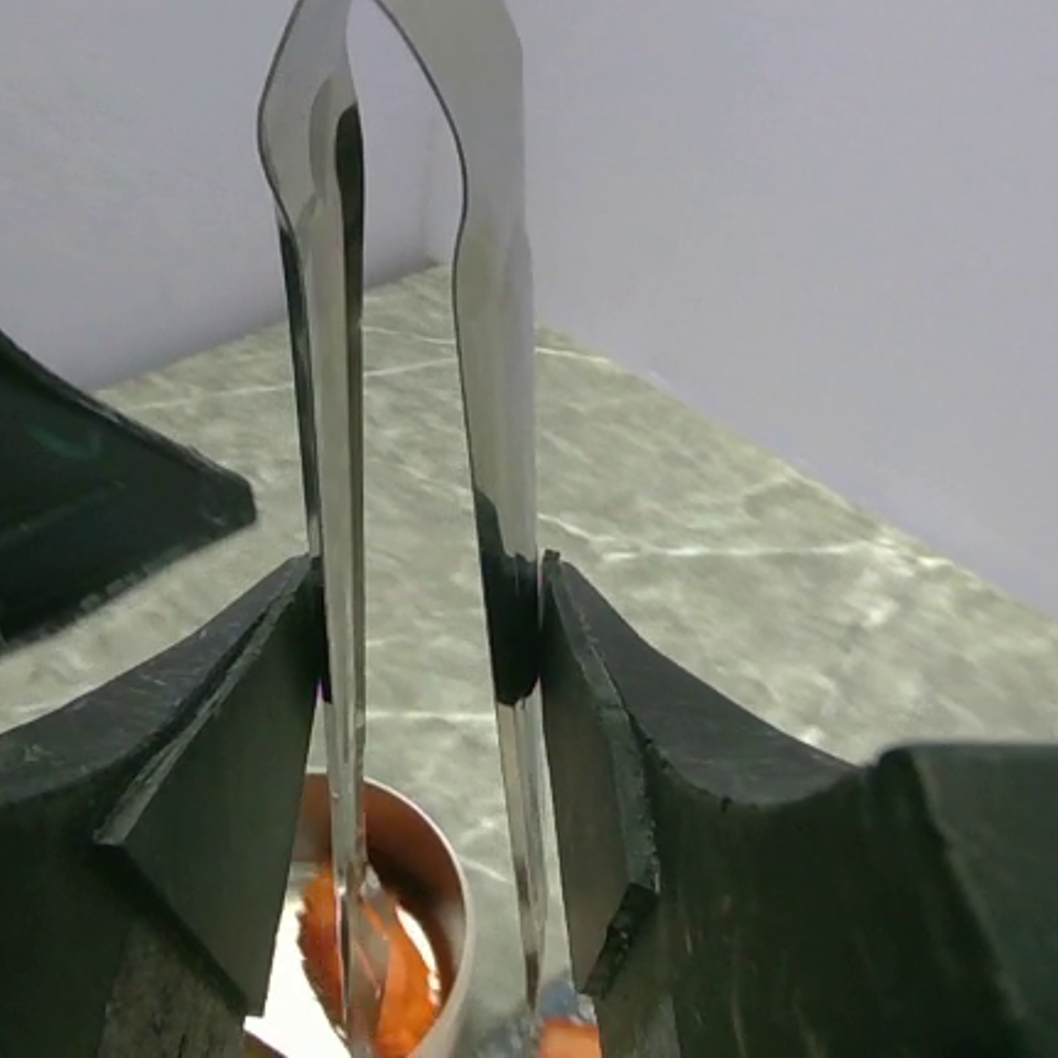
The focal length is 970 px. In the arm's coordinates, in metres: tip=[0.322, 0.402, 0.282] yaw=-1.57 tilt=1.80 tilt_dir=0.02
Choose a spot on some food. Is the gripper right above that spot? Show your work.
Food: pixel (411, 1002)
Spot straight below the gripper: below the image
Offset right in the image ≈ -0.001 m
Offset up in the image ≈ 0.045 m
Image right, in the arm's axes = (cos(yaw), sin(yaw)) = (cos(-1.57), sin(-1.57)) = (0.001, -1.000)
Image up, in the arm's axes = (-sin(yaw), cos(yaw)) = (1.000, 0.001)
Move = offset right * image right + offset up * image up = -0.001 * (0.001, -1.000) + 0.045 * (1.000, 0.001) = (0.045, 0.001) m
Goal = tip + move = (0.322, 0.402) + (0.045, 0.001) = (0.367, 0.403) m
Length of the move = sqrt(0.045^2 + 0.001^2) = 0.045 m
Lined up (within 0.02 m)? 0.045 >= 0.02, so no
